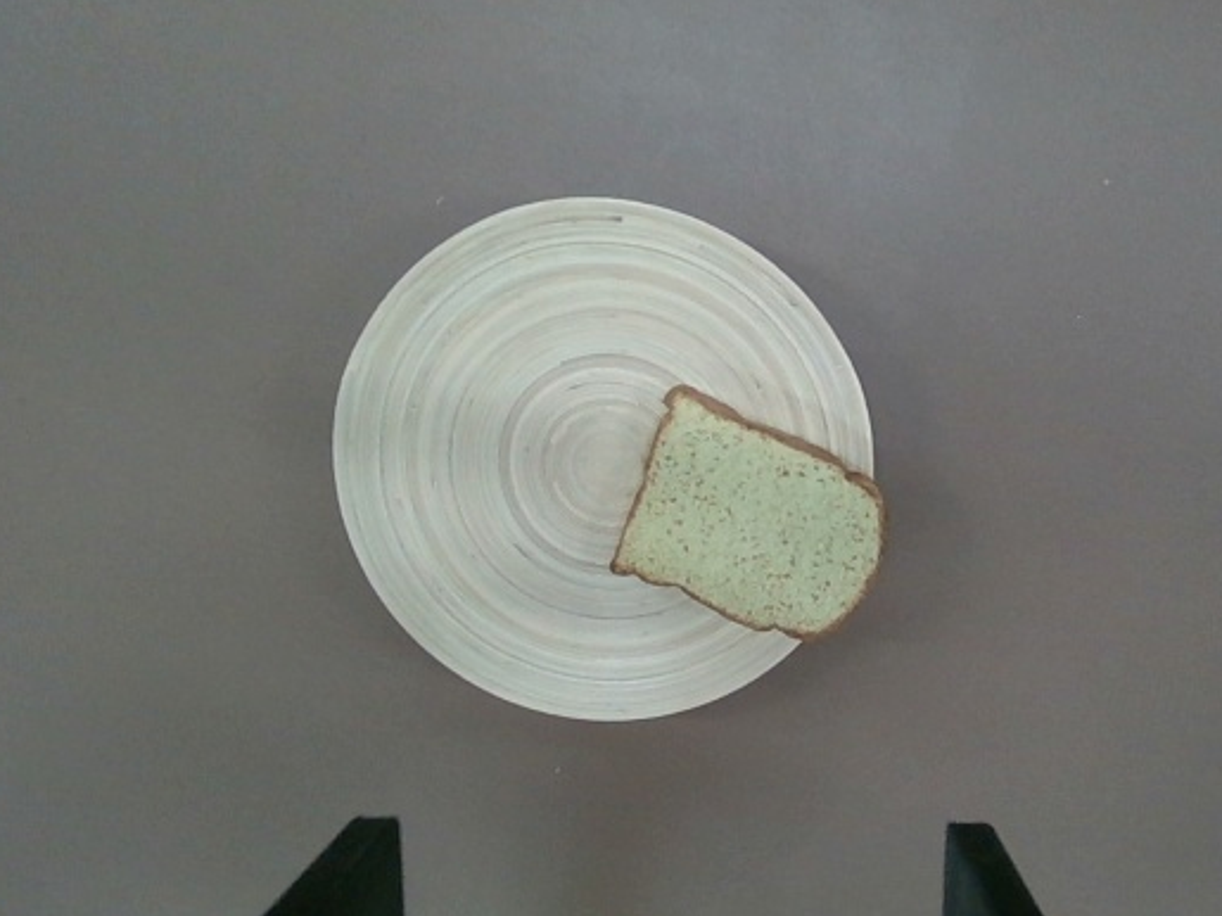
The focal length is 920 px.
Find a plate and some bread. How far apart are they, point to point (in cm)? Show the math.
Plate: pixel (508, 376), depth ≈ 52.0 cm
Bread: pixel (746, 518), depth ≈ 51.6 cm
Difference across the image ≈ 15.6 cm
Depth difference = 52.0 − 51.6 = 0.4 cm
Total distance = √(difference across the image² + depth difference²) = √(15.6² + 0.4²) = 15.6 cm
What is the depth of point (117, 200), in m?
0.51
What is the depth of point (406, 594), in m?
0.53
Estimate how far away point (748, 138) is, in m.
0.51
